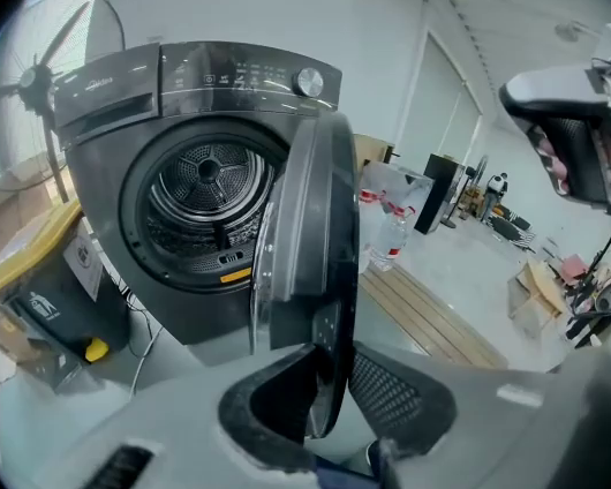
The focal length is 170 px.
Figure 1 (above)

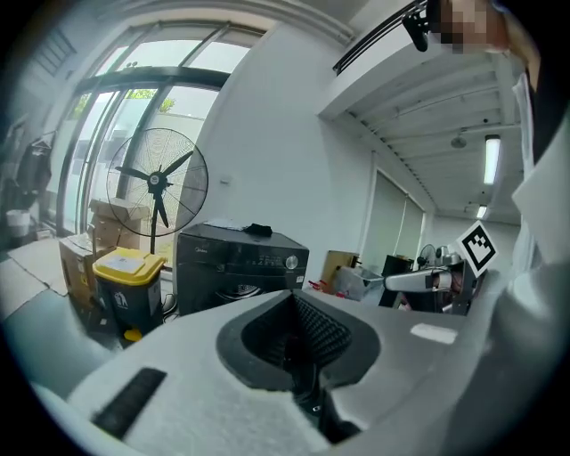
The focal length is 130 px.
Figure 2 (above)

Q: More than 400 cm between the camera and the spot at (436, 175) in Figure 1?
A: No
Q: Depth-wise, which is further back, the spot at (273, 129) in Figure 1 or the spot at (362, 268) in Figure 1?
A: spot at (362, 268) in Figure 1
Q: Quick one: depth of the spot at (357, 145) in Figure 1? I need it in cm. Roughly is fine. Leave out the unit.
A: 137
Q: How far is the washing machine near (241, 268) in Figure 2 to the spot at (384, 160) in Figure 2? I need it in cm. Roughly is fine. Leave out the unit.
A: 283
